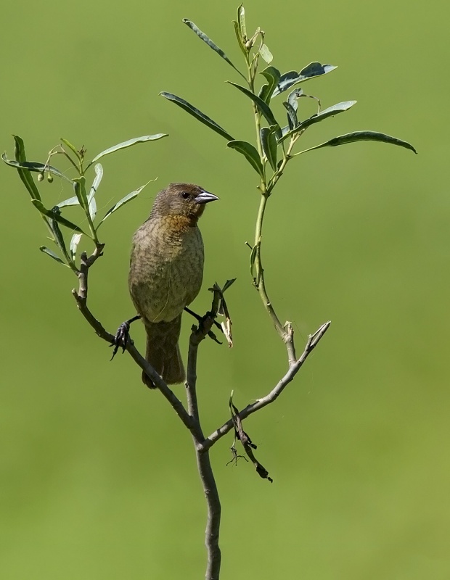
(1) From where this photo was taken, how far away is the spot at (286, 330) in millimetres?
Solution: 866 millimetres
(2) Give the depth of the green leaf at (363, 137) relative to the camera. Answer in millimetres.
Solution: 839 millimetres
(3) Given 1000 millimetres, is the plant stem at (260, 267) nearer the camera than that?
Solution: yes
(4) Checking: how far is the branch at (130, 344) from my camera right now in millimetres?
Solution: 921 millimetres
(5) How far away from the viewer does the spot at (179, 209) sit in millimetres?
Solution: 1260 millimetres
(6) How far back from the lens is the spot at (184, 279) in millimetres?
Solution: 1214 millimetres
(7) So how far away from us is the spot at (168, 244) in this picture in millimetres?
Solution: 1229 millimetres
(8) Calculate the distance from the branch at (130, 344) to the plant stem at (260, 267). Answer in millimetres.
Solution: 146 millimetres
